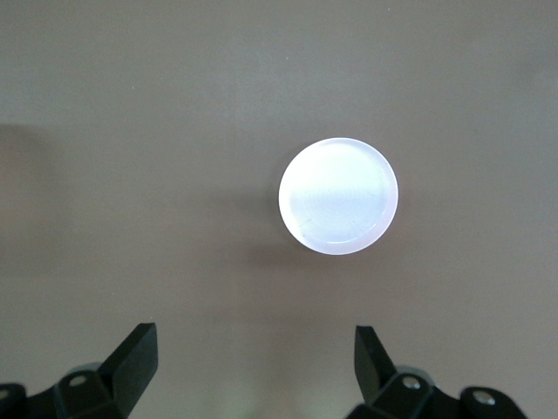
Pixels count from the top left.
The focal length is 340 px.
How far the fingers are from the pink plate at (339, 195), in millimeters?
390 mm

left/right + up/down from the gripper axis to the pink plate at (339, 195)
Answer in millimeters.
106 mm right, 40 mm up

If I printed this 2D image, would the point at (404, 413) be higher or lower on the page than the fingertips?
lower

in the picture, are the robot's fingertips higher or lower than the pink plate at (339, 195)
lower

